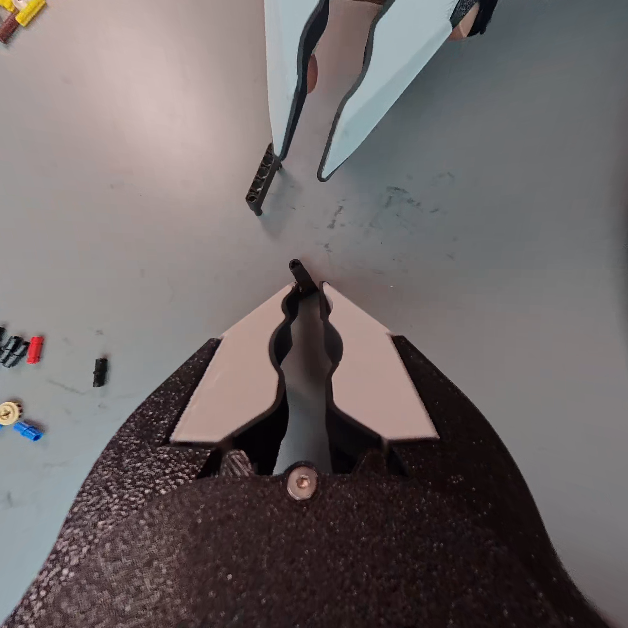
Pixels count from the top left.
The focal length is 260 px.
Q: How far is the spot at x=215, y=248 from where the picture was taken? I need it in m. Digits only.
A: 0.161
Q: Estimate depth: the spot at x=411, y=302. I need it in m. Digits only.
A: 0.155
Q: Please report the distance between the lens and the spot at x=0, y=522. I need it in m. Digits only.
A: 0.147
